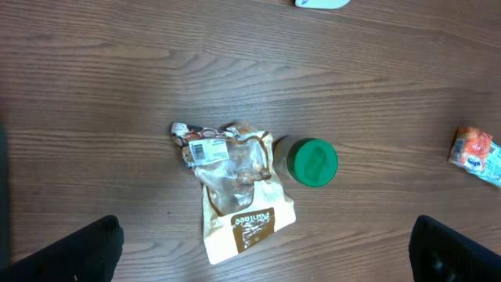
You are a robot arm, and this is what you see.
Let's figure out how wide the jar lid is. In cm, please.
I'd put it at 7.0 cm.
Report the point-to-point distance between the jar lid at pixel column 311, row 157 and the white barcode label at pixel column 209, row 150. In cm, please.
Close to 13.9 cm.
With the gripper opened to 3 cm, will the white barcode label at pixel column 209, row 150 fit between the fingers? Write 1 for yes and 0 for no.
0
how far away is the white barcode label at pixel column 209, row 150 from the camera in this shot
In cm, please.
The white barcode label at pixel column 209, row 150 sits about 34.6 cm away.
